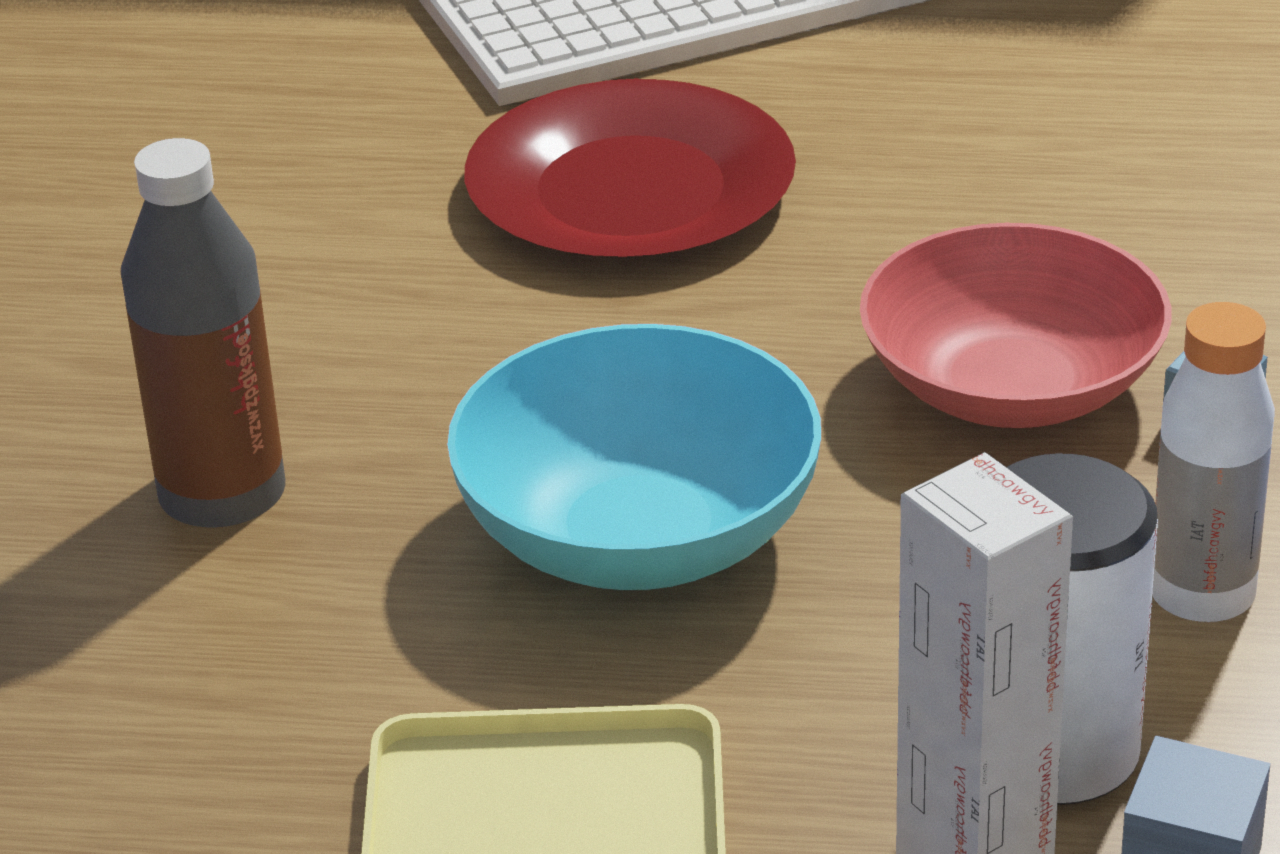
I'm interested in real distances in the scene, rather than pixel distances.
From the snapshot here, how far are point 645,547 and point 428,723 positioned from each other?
109 mm

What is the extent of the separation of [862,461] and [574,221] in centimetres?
22.9

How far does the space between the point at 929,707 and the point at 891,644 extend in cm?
18.6

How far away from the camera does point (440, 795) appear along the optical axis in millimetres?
1201

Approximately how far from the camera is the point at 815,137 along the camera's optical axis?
157.4 cm

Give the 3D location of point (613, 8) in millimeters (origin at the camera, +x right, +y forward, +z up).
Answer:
(-14, 1652, 219)

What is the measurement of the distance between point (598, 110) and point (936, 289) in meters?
0.238

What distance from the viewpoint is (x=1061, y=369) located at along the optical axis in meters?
1.403

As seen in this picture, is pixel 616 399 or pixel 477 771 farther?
pixel 616 399

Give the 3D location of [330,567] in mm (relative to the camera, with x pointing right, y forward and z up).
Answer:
(-129, 1318, -59)

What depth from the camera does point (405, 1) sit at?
1.701 m

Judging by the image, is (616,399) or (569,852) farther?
(616,399)

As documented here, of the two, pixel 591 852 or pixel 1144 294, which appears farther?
pixel 1144 294

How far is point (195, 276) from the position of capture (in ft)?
4.170

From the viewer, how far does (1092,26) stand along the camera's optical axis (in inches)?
65.00

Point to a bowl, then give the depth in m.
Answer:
[1015,322], 1.430 m

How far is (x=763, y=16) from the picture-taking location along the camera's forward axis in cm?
164.5

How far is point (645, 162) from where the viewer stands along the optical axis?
61.18 inches
